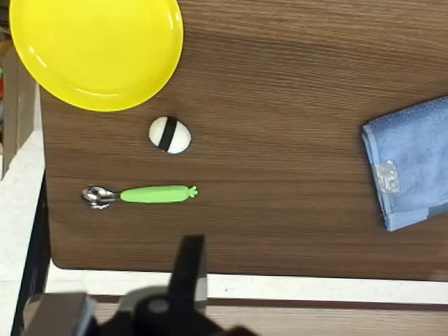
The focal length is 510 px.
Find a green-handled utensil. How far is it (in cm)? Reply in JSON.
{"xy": [170, 194], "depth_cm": 66.0}
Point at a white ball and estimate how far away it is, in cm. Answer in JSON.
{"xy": [170, 134], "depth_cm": 58.6}
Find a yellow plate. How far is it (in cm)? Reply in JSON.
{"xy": [95, 12], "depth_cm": 55.2}
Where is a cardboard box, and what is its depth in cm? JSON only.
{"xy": [21, 86], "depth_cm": 109.6}
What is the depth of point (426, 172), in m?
0.663
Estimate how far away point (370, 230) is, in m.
0.724
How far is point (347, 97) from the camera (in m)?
0.626
